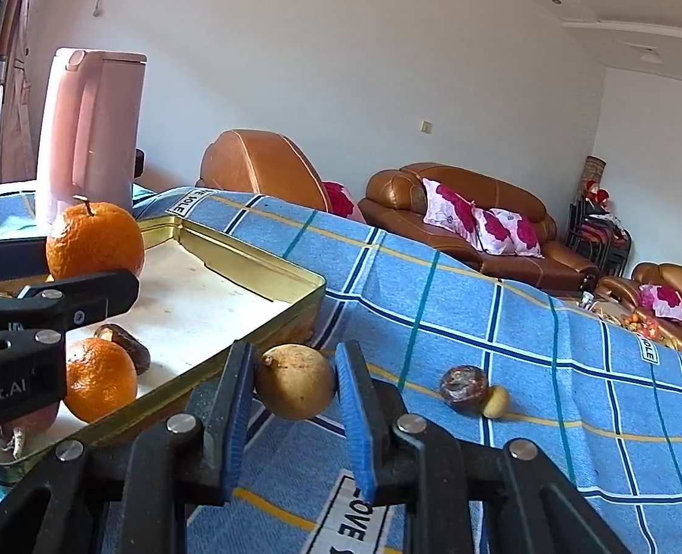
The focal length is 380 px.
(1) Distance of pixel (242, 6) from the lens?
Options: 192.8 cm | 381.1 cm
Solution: 192.8 cm
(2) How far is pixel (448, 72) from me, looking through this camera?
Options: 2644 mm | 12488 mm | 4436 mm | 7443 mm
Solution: 2644 mm
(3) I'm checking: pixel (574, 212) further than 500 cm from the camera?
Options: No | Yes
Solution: No
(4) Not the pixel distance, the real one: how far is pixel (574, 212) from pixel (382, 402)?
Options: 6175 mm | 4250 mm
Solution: 4250 mm
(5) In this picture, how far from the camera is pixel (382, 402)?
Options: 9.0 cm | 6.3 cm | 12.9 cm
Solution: 9.0 cm
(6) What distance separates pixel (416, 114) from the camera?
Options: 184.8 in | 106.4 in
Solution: 106.4 in
